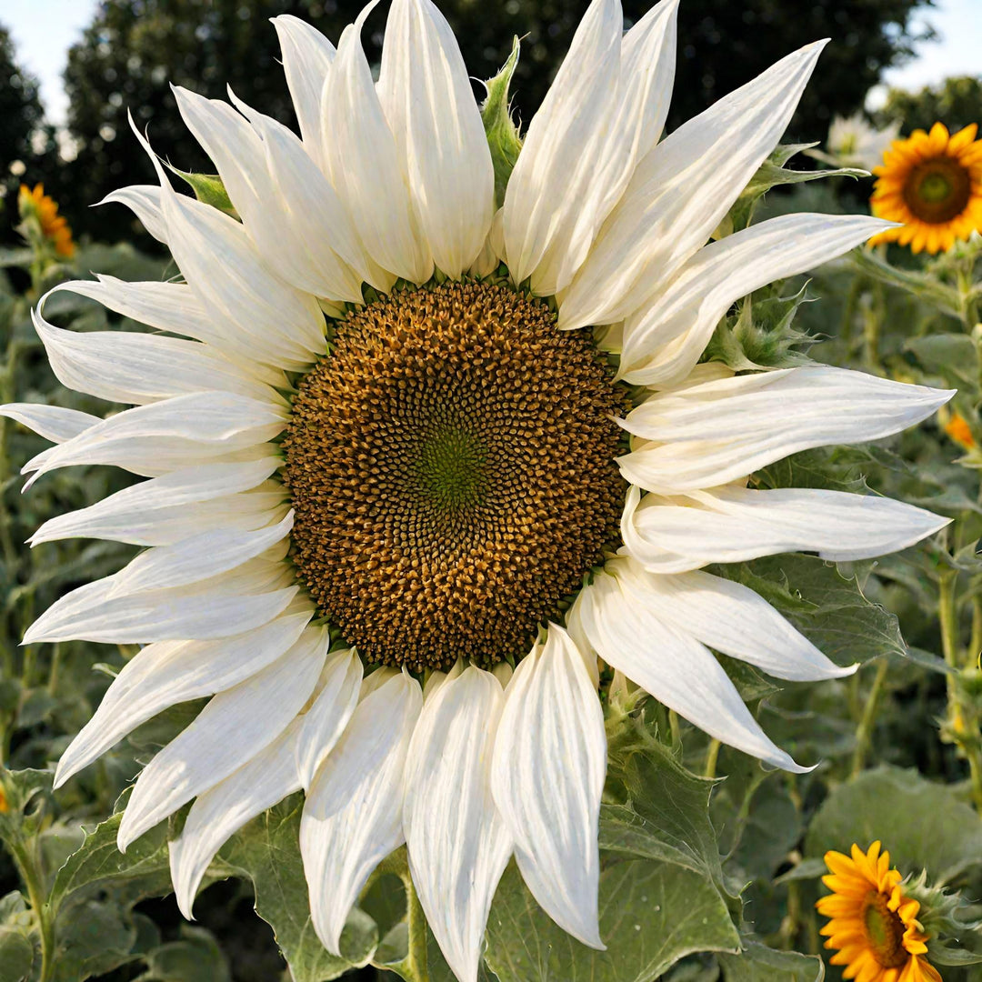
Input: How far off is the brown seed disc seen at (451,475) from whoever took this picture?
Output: approx. 0.462 m
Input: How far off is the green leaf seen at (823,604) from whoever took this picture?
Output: approx. 0.409 m
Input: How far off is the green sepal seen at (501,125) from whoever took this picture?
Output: approx. 0.435 m
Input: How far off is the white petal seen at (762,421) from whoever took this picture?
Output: approx. 0.392 m
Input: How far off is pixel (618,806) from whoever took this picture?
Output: approx. 0.405 m
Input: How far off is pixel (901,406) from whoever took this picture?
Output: approx. 0.382 m
